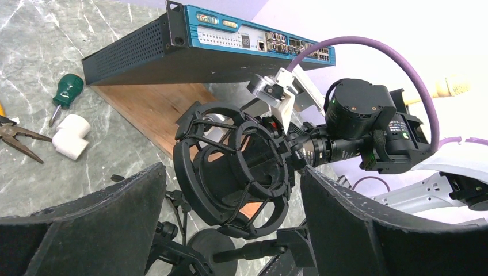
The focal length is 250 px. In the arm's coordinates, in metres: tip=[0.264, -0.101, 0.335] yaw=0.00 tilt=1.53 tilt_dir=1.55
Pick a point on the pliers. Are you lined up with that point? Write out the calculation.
Pliers: at (12, 141)
Going straight down, the gripper lands at: (104, 255)
Error right in the image ≈ -0.164 m
Error up in the image ≈ 0.123 m
Image right, in the arm's axes = (cos(yaw), sin(yaw)) = (cos(0.00), sin(0.00)) = (1.000, 0.000)
Image up, in the arm's axes = (-sin(yaw), cos(yaw)) = (0.000, 1.000)
Move = error right * image right + error up * image up = -0.164 * (1.000, 0.000) + 0.123 * (0.000, 1.000) = (-0.164, 0.123) m
Goal = tip + move = (0.264, -0.101) + (-0.164, 0.123) = (0.100, 0.022) m
Length of the move = sqrt((-0.164)^2 + 0.123^2) = 0.205 m
Lined up (within 0.02 m)? 0.205 >= 0.02, so no
